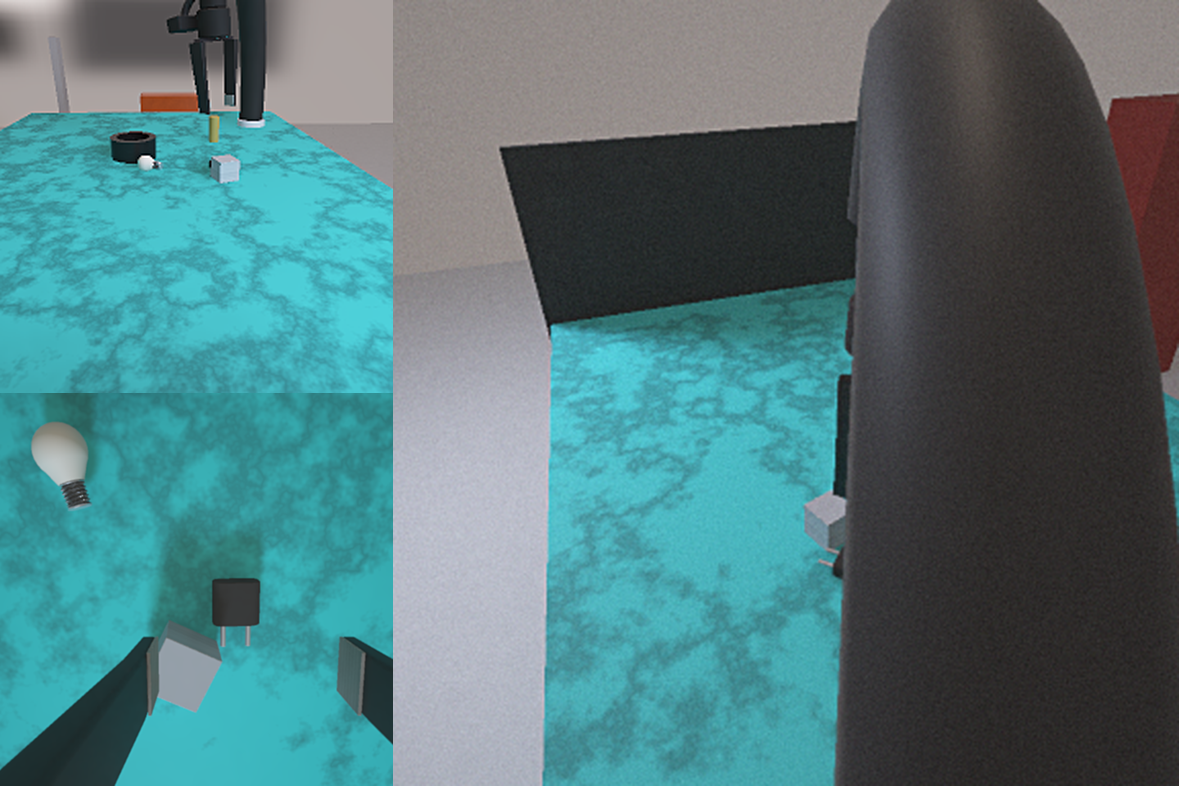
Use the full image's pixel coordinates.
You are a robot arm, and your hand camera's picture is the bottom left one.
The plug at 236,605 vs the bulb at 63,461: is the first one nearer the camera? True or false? false
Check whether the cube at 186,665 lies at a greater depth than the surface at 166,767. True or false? false
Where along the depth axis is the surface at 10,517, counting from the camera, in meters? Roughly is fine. 0.25 meters
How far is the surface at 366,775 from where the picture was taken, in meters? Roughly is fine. 0.31 meters
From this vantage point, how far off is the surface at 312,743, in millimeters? 299 millimeters
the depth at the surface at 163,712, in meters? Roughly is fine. 0.29 meters
